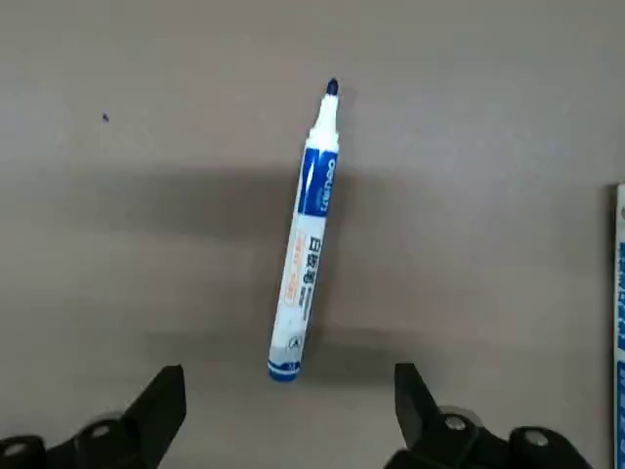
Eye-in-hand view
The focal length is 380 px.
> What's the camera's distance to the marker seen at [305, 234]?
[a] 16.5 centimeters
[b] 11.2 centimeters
a
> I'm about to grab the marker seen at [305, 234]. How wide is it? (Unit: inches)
0.6 inches
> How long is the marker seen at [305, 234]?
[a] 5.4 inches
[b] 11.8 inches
a
